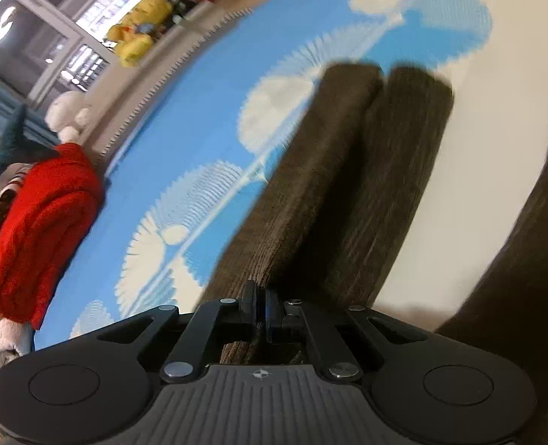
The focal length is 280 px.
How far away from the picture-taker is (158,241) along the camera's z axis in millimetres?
369

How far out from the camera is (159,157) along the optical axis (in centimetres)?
53.1

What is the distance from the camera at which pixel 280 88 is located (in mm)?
366

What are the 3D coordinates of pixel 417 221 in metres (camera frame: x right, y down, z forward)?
(0.097, 0.000, 0.171)

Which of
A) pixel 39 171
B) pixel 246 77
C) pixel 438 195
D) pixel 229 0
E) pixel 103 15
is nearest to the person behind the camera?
pixel 438 195

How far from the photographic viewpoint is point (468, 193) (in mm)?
155

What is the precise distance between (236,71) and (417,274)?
20.30 inches

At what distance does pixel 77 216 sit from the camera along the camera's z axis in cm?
61.8

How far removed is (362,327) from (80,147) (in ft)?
3.903

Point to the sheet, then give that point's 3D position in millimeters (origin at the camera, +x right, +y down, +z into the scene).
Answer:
[197, 121], at (-144, -192, 495)

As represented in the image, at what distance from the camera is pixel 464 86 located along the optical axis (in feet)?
0.612

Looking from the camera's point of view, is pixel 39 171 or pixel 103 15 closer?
pixel 39 171

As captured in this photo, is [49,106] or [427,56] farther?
[49,106]

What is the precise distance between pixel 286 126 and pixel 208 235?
15.2cm

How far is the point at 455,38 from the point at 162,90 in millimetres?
953

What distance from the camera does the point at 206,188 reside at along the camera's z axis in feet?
1.155

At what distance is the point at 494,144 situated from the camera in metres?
0.153

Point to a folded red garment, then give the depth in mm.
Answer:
[43, 226], 550 mm

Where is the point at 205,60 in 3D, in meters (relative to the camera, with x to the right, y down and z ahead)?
(-0.203, -0.491, 0.728)
